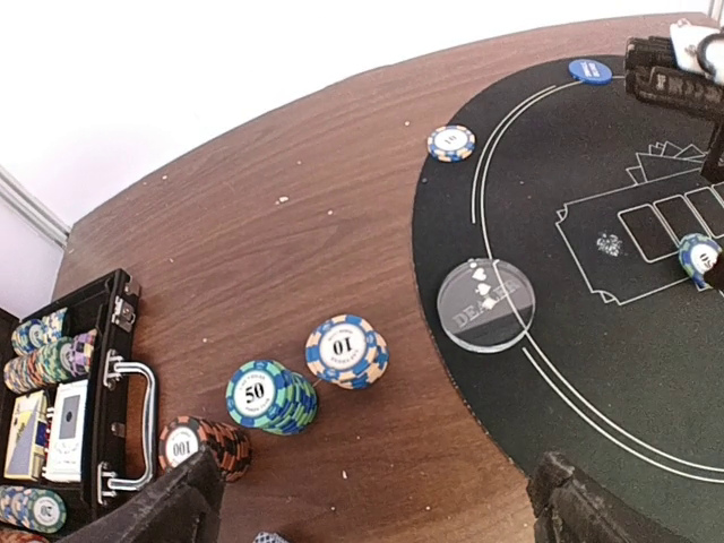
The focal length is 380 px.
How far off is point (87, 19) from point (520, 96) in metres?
0.476

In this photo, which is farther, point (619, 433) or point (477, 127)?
point (477, 127)

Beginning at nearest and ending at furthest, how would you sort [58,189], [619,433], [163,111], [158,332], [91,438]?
[619,433], [91,438], [158,332], [163,111], [58,189]

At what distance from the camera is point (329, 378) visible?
212 millimetres

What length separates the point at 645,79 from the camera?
116 mm

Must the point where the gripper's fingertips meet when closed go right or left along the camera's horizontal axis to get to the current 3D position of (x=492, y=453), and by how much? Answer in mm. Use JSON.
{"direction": "right", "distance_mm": 65}

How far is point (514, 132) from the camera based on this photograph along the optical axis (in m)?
0.300

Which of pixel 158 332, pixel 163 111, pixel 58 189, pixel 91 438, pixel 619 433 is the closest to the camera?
pixel 619 433

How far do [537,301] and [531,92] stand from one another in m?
0.233

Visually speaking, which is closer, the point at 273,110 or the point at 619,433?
the point at 619,433

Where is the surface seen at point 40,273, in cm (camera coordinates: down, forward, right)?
(-1.4, 41.8, -49.4)

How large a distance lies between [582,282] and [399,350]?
4.94 inches

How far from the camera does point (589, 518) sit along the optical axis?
64mm

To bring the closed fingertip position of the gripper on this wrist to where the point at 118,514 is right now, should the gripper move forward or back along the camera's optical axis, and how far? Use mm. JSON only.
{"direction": "back", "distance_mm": 36}

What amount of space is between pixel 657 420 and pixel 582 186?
17.7 cm

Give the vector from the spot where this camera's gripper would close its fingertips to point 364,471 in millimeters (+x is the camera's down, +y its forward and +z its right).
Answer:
(55, 108, -5)

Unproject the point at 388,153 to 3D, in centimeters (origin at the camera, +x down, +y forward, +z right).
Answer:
(-11.6, 32.8, 1.5)

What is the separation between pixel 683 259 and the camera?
0.195 meters

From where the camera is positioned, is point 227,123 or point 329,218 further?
point 227,123

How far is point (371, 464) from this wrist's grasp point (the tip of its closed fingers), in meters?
0.120

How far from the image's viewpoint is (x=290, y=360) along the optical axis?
25.0 cm

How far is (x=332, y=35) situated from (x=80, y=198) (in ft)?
1.416

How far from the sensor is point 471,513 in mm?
174

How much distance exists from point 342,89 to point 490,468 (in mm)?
412

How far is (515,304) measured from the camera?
21.9 cm

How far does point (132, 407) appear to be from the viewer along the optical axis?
0.865ft

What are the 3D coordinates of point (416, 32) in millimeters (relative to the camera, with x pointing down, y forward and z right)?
(-308, 397, 55)
